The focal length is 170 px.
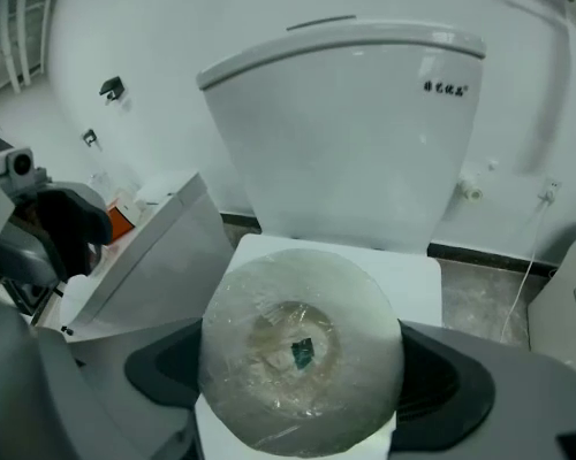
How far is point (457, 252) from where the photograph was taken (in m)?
0.550

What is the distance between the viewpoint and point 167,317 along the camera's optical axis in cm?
49.7

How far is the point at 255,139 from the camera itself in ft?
0.779

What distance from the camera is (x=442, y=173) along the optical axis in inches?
6.54

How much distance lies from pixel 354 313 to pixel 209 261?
2.205ft

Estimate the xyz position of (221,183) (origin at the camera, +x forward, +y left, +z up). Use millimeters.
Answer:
(915, 365, 257)

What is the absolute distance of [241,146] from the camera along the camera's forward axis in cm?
25.6

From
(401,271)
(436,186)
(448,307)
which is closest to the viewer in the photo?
(436,186)

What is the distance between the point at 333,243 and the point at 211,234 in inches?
19.32

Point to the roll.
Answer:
(302, 354)

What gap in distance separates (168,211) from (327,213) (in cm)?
46.2

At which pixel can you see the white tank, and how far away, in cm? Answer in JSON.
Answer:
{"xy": [343, 129], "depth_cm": 18.4}

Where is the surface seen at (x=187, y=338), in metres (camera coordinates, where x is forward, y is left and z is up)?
(0.069, 0.049, -0.052)

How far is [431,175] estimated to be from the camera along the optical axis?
6.90 inches

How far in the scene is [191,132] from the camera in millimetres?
723

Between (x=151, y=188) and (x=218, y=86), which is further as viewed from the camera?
(x=151, y=188)

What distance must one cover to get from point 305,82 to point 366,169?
0.129 m

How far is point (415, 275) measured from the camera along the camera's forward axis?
0.212m

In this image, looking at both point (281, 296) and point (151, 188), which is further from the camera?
point (151, 188)
